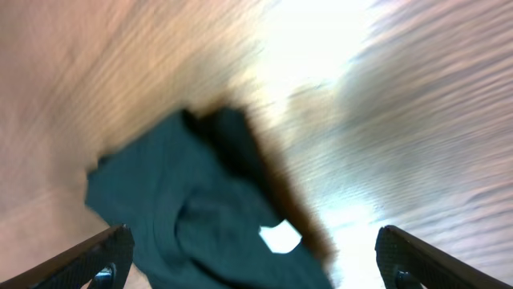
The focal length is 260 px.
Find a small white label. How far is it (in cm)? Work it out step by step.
Position in the image: (280, 237)
Edges: (272, 227), (292, 250)
Apparent size = sqrt((292 - 272)^2 + (250 - 227)^2) = 30 px
Physical size ≈ 2.9 cm
Depth = focal length * physical size / apparent size = 260 * 2.9 / 30 = 25.1 cm
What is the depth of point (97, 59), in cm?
27.6
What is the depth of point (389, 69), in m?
0.191
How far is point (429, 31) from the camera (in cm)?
17.6
